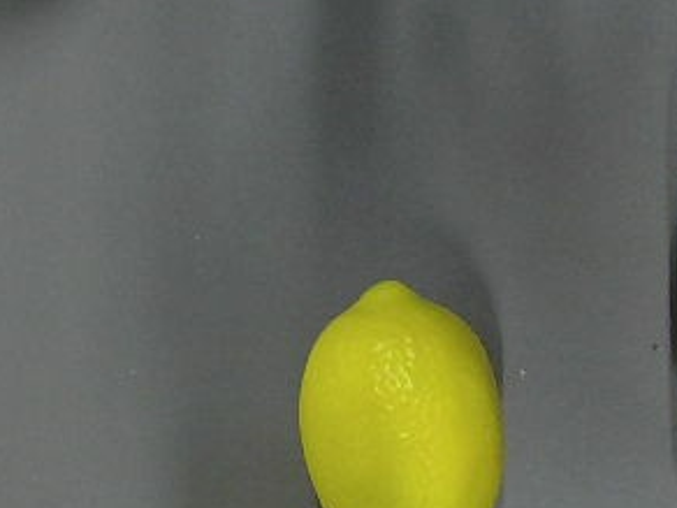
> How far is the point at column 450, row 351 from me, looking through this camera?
12.9 inches
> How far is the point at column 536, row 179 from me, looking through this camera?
14.8 inches
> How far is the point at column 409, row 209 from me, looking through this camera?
15.0 inches
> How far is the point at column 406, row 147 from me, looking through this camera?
15.1 inches
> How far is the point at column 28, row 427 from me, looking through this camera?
15.7 inches
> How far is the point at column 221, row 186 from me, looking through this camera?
15.4 inches
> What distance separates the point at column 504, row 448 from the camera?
14.6 inches
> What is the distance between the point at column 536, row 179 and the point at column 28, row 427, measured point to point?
8.1 inches
